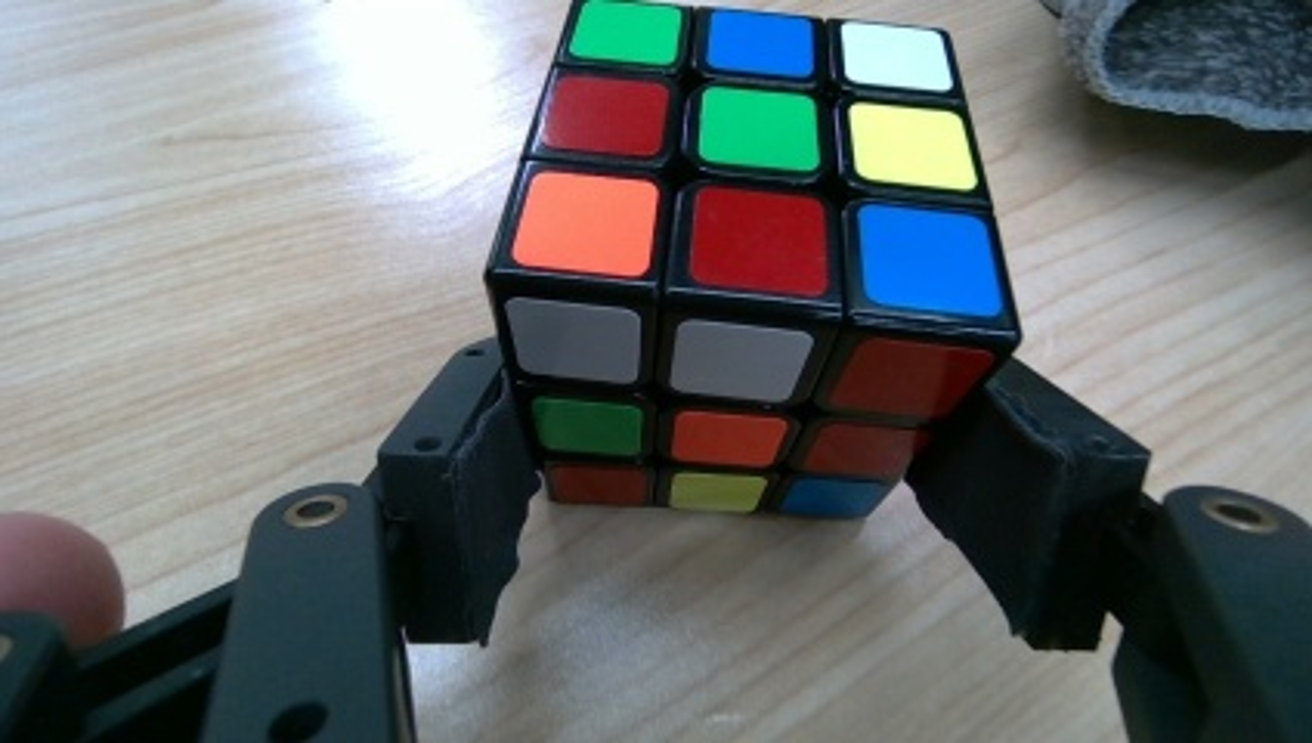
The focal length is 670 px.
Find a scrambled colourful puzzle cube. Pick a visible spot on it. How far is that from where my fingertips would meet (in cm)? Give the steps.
Where the fingertips would meet: pixel (712, 415), depth: about 11.4 cm
Scrambled colourful puzzle cube: pixel (744, 264), depth: about 6.3 cm
Ahead = object depth - fingertip depth = 6.3 - 11.4 = -5.1 cm
Right of the fingertips: about -0.1 cm
Down from the fingertips: about -1.7 cm
Total distance = sqrt(ahead^2 + right^2 + down^2) = sqrt((-5.1)^2 + (-0.1)^2 + (-1.7)^2) = 5.4 cm
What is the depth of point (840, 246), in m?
0.07
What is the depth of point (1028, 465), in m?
0.07
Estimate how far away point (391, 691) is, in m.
0.05
